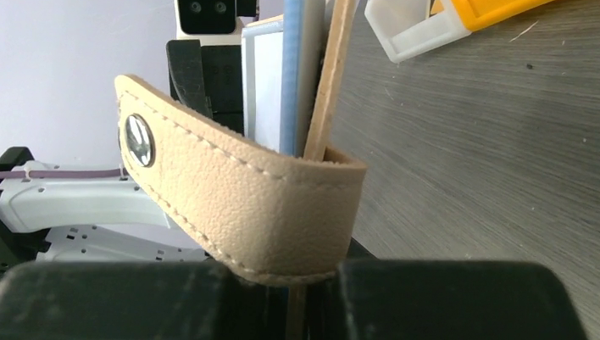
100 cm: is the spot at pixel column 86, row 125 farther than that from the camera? Nope.
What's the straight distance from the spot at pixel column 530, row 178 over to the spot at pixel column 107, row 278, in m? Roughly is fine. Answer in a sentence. In the real scene, the spot at pixel column 530, row 178 and the spot at pixel column 107, row 278 are separated by 0.28 m, point to point.
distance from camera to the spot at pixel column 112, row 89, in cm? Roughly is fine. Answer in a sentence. From the lens, the spot at pixel column 112, row 89 is about 69 cm away.
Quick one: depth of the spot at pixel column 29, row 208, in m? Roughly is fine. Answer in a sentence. Measured from the camera, the spot at pixel column 29, row 208 is 0.36 m away.
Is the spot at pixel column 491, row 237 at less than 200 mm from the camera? Nope.
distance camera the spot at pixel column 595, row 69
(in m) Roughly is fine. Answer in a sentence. Seen from the camera, the spot at pixel column 595, row 69 lies at a depth of 0.23 m.
